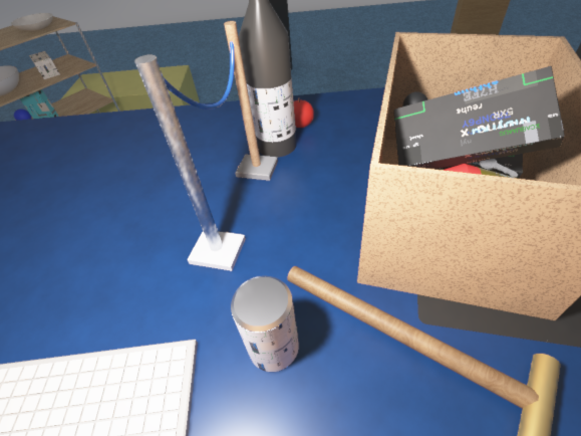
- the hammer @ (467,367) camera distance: 39.6cm.
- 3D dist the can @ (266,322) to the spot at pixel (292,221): 27.6cm.
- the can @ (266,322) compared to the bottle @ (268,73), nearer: The can.
